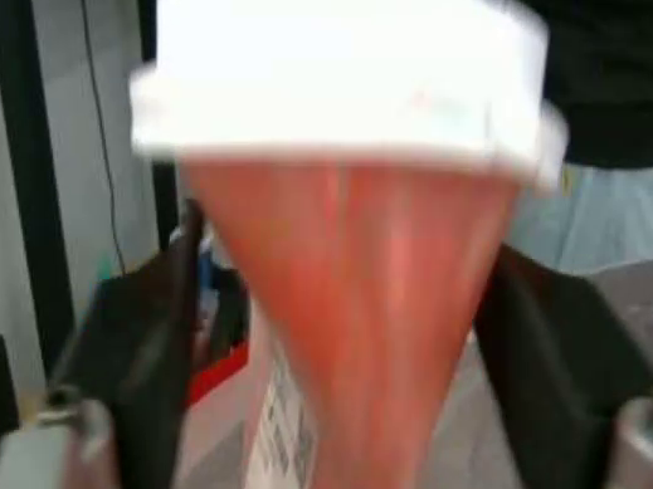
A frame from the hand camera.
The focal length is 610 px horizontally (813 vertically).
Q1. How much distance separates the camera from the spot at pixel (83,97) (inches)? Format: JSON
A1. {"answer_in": 40.6}

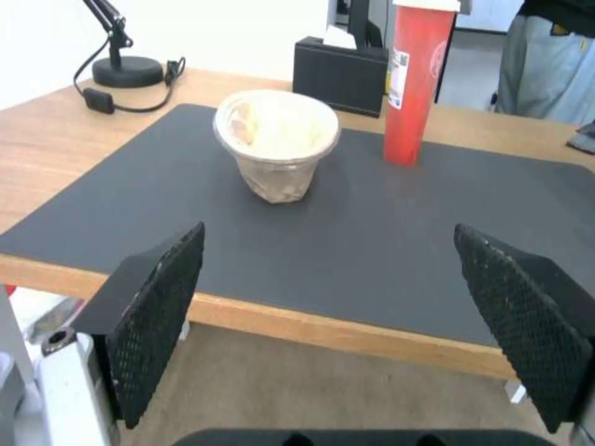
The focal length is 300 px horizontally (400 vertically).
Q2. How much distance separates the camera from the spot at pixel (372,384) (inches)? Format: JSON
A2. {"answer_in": 47.1}

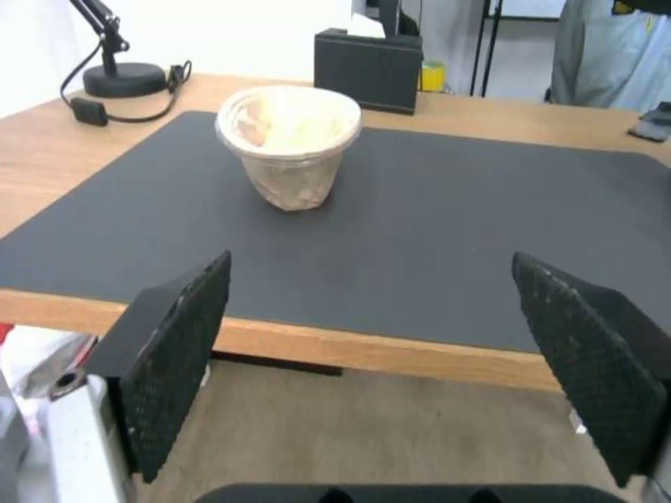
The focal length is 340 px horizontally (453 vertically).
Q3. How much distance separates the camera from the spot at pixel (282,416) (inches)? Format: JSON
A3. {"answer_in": 46.7}

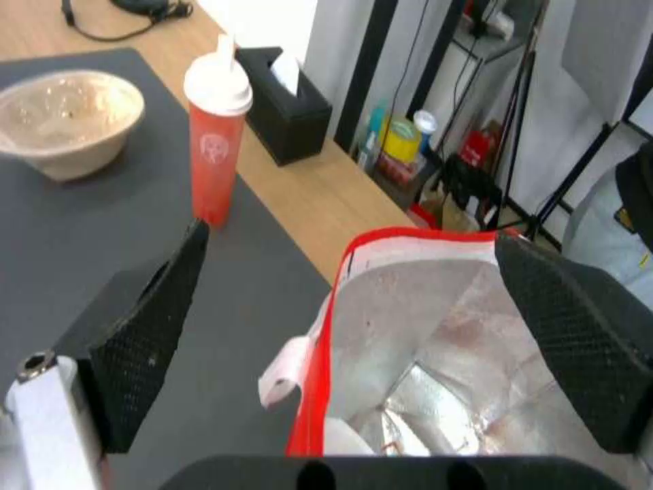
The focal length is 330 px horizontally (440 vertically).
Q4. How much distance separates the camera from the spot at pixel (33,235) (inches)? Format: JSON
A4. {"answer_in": 17.2}

